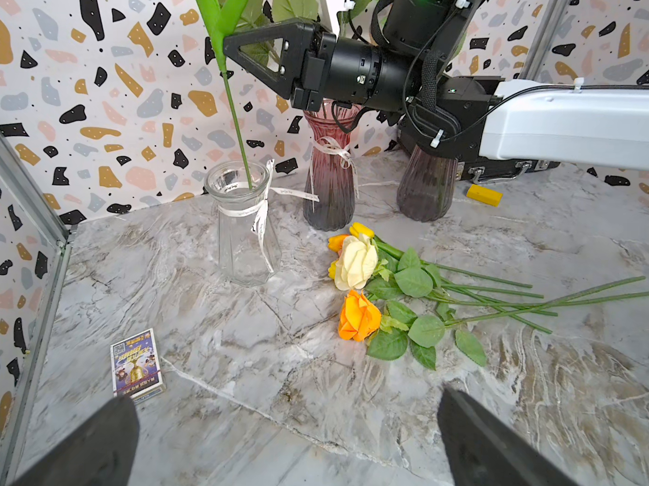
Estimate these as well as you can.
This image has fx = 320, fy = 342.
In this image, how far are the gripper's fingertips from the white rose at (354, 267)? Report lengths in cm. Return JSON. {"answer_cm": 38.4}
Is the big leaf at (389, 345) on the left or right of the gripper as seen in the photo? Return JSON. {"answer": "right"}
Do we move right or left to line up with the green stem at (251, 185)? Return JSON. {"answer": "left"}
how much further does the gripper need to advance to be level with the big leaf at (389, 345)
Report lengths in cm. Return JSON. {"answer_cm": 26.6}
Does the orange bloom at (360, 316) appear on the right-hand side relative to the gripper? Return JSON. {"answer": true}
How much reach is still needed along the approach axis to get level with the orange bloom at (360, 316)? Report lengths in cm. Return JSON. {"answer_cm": 28.0}
